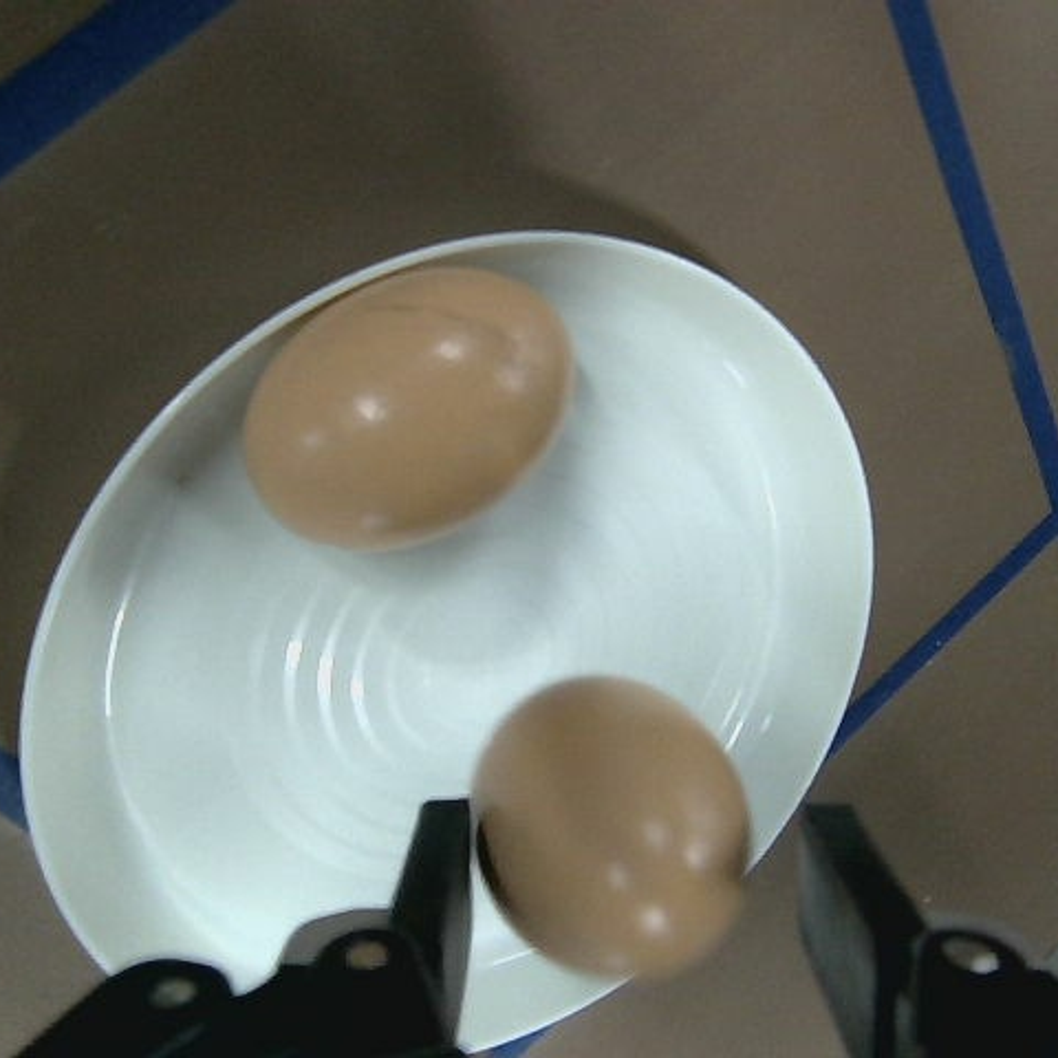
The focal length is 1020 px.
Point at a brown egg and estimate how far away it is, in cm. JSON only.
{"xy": [611, 823], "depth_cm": 14.1}
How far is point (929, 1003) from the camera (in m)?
0.100
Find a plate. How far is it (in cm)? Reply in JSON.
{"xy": [223, 750], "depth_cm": 20.3}
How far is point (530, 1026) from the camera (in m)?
0.243
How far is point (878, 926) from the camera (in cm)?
11.5
